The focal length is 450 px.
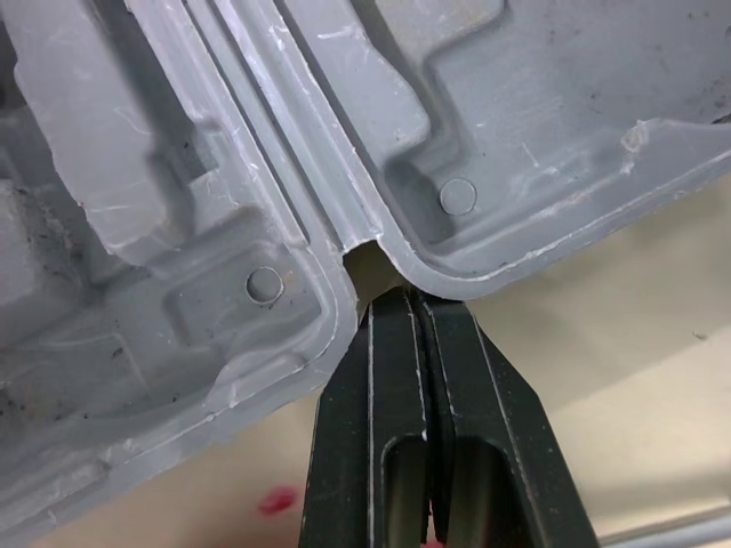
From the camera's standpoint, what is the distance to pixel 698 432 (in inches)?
4.46

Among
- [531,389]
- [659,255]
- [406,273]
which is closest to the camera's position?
[531,389]

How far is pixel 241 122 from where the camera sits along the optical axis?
0.088m

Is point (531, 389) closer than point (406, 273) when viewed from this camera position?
Yes

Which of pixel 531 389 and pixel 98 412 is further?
pixel 98 412

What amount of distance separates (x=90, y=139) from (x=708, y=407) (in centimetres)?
16.2

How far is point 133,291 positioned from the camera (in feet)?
0.364

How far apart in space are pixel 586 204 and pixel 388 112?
4.3 centimetres

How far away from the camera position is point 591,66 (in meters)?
0.101

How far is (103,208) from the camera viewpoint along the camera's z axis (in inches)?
3.85

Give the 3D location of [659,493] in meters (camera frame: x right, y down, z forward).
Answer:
(0.076, 0.057, 0.114)

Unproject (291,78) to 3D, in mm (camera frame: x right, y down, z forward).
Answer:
(-15, -39, 88)

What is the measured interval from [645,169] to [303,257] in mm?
65

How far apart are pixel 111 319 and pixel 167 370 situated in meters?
0.019

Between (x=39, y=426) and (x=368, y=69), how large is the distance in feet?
0.381

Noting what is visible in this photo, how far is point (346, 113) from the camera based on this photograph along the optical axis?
9.2 centimetres

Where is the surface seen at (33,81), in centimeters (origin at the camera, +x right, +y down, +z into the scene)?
(-7.6, -4.4, 10.1)

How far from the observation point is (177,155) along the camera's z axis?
0.104m

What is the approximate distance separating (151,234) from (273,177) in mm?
34

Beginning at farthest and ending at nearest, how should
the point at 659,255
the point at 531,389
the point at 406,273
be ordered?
the point at 659,255
the point at 406,273
the point at 531,389

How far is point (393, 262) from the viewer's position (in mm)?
85

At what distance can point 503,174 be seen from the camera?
0.343 feet
